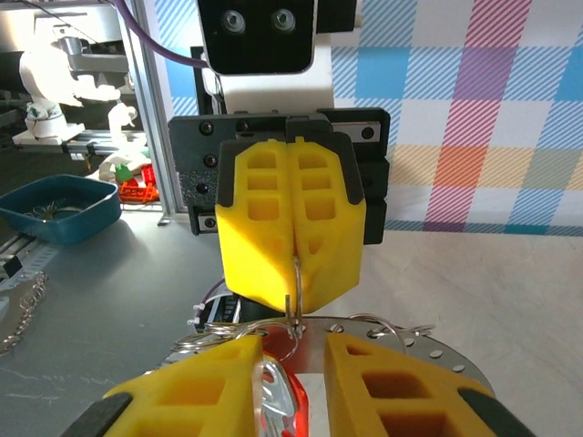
The depth at the point at (142,321) is 21.0 inches.
The segment joining the point at (325,198) and the point at (434,42) has a length of 23.8 inches.
Measured from the camera, the point at (522,250) is 26.3 inches away.
From the camera's viewpoint, the farther of the point at (518,387) and the point at (325,198) is the point at (518,387).
Between the point at (226,256) and the point at (189,195), the nearer to the camera turns out to be the point at (226,256).
The 3D distance between the point at (522,250) and the point at (518,387) comes to 12.4 inches.
The distance from the camera to the point at (434,42) is 23.4 inches.
The point at (142,321) and the point at (226,256) sit about 18.8 inches from each other.
